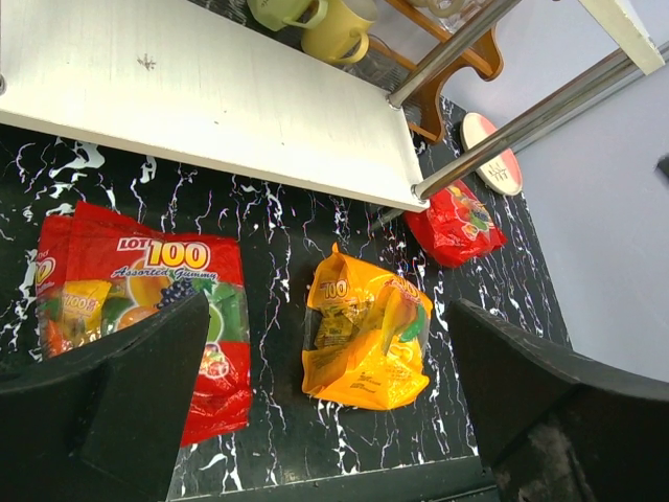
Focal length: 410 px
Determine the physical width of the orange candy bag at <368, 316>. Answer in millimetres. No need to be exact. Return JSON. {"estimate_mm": 134}
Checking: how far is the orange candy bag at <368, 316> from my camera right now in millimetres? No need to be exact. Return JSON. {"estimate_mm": 414}
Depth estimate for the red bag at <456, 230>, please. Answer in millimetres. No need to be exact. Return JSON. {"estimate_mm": 581}
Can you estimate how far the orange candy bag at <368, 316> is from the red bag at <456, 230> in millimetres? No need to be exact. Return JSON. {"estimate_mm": 238}
